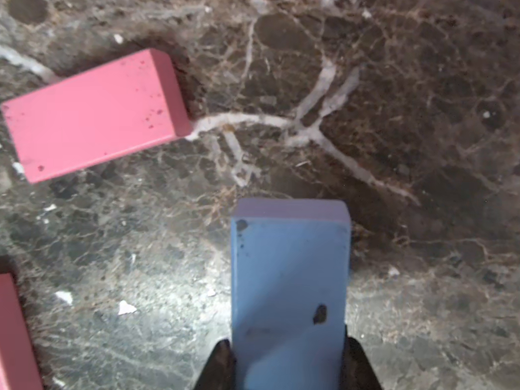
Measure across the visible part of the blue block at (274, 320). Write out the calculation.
Real size ≈ 2.7 cm
Opposite edges: (232, 320), (344, 322)
Size in pixels = √((344 - 232)² + (322 - 320)²) = 112 px
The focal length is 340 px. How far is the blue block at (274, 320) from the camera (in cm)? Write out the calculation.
Distance from the camera = focal length · real size / size in pixels = 340 · 2.7 / 112 = 8.2 cm
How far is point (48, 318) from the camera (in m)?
0.147
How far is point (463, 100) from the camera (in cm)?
11.5
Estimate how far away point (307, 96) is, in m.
0.120
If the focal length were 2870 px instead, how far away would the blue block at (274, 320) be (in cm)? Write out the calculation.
Distance from the camera = focal length · real size / size in pixels = 2870 · 2.7 / 112 = 69.2 cm
